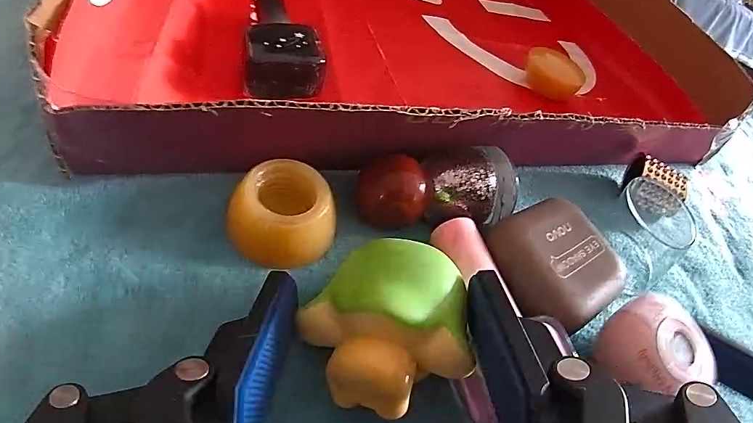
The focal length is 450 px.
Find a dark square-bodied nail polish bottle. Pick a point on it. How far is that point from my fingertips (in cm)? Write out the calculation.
Where the fingertips would meet: at (378, 285), depth: about 13.1 cm
Dark square-bodied nail polish bottle: at (284, 58), depth: about 17.8 cm
Forward = object depth - fingertip depth = 17.8 - 13.1 = 4.7 cm
Right of the fingertips: about -3.9 cm
Down from the fingertips: about -8.0 cm
Total distance = sqrt(forward^2 + right^2 + down^2) = sqrt(4.7^2 + (-3.9)^2 + (-8.0)^2) = 10.1 cm
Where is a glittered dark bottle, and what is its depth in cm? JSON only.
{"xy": [471, 185], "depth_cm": 15.5}
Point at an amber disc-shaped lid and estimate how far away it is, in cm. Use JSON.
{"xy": [556, 70], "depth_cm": 23.8}
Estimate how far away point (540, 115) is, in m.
0.155
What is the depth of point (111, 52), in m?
0.154
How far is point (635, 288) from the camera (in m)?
0.163
